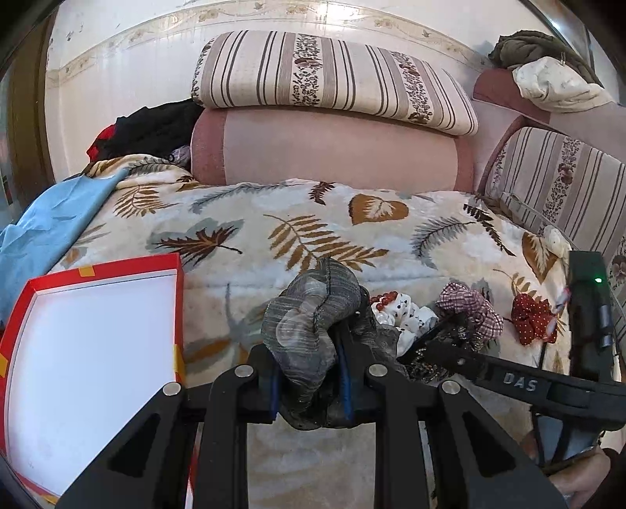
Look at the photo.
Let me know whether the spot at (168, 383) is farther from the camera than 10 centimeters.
No.
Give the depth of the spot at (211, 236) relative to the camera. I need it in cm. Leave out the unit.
32.2
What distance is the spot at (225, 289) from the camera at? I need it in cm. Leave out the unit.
24.6
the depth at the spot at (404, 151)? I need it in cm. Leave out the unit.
53.5
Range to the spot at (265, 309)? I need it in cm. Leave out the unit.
23.5
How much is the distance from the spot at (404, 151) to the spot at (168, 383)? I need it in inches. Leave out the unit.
25.1
